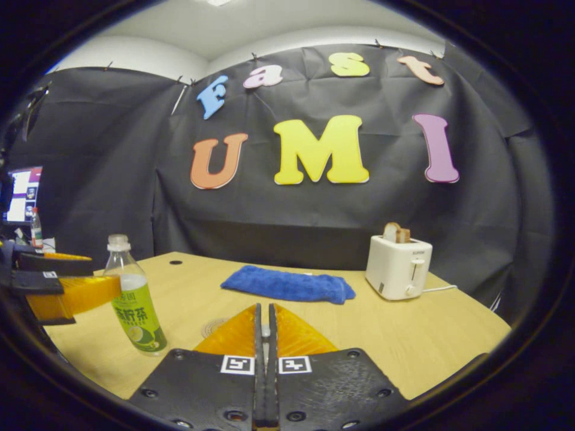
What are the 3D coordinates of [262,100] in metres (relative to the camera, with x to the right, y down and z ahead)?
(-0.089, -0.603, 0.758)

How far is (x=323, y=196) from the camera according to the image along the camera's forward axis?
65.7 centimetres

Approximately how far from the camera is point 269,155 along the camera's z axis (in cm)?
73.4

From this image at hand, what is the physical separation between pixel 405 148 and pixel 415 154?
0.04 m

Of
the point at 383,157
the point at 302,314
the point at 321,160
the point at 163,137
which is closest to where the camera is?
the point at 302,314

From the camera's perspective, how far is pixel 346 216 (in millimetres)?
626

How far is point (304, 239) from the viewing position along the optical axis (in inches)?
26.72

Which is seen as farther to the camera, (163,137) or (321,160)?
(163,137)

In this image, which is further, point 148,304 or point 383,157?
point 383,157

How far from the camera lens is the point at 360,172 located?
1.994 ft

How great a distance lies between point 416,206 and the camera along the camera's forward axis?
539 mm

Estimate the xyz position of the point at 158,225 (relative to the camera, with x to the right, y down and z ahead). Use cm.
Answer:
(-67.5, 4.8, 88.0)

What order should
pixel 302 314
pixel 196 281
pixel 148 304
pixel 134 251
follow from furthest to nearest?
1. pixel 134 251
2. pixel 196 281
3. pixel 302 314
4. pixel 148 304

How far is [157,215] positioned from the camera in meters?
0.88

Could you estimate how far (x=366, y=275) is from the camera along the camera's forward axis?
0.58 meters

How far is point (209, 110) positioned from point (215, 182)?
1.642 feet

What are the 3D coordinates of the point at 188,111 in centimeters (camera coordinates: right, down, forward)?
(-54.9, -73.4, 91.9)

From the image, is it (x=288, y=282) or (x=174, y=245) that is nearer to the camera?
(x=288, y=282)

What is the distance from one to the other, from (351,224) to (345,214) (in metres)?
0.04

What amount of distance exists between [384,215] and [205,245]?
73.6 cm

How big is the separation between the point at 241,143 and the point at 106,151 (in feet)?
2.38

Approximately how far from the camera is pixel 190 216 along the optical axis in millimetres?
830

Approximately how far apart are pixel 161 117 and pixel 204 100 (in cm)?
28.5
